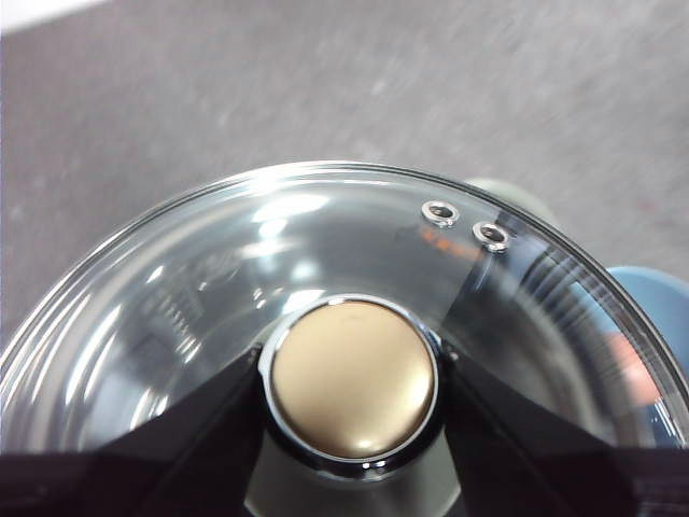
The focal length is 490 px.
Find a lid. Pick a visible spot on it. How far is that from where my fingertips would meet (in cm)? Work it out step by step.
Where the fingertips would meet: pixel (352, 357), depth ≈ 13.3 cm
Lid: pixel (357, 271), depth ≈ 20.7 cm
Forward = object depth − fingertip depth = 20.7 − 13.3 = 7.4 cm
Right of the fingertips ≈ 0.2 cm
Down from the fingertips ≈ -2.1 cm
Straight-line distance = √(forward² + right² + down²) = √(7.4² + 0.2² + (-2.1)²) = 7.7 cm
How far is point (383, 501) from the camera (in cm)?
11.5
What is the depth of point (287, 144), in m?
0.432
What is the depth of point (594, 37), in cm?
53.4
